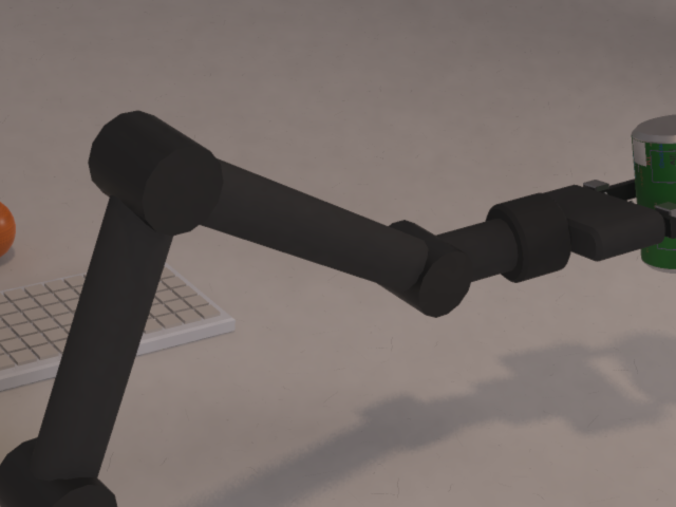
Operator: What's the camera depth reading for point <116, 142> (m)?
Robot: 0.80 m, roughly.
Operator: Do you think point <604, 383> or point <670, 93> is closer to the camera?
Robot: point <604, 383>
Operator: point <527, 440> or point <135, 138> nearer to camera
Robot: Looks like point <135, 138>.
